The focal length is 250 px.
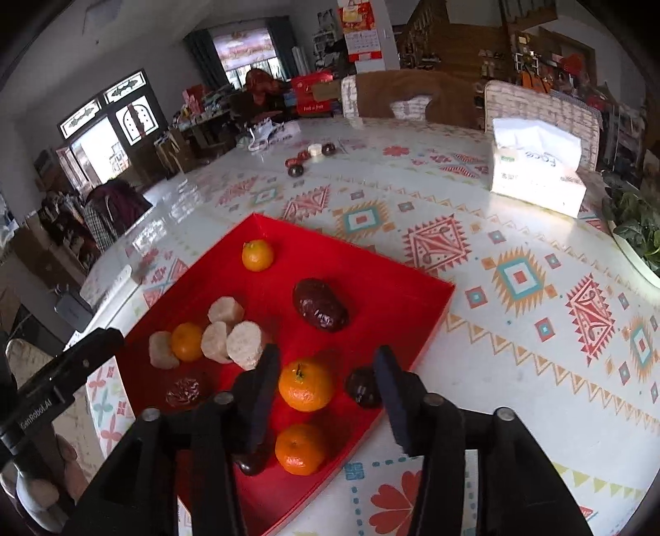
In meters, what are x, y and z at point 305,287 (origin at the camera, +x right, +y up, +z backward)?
(-0.015, -0.003, -0.193)

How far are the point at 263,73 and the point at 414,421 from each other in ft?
12.368

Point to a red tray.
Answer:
(413, 297)

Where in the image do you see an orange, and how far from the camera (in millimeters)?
(305, 386), 142 millimeters

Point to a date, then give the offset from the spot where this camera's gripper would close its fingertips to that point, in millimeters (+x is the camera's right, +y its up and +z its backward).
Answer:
[363, 388], offset (21, -24, -10)

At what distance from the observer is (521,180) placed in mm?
222

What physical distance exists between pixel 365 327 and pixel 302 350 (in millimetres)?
51

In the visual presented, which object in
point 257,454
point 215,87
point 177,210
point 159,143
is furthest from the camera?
point 215,87

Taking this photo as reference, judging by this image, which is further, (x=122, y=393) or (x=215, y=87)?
(x=215, y=87)

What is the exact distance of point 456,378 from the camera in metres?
0.150

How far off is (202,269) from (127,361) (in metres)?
0.136

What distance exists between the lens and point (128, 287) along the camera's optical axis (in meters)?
0.303

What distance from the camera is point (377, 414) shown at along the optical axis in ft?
0.397

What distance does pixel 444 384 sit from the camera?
150mm

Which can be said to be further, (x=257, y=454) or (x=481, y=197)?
(x=481, y=197)

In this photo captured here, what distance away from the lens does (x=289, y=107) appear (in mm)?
2897

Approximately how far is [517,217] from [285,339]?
290 millimetres

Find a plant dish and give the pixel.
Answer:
(635, 231)

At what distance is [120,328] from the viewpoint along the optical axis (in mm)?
269

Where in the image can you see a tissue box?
[536,173]

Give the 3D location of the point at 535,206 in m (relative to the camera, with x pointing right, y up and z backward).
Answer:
(0.272, 0.101, -0.233)

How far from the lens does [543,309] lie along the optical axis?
0.157 m
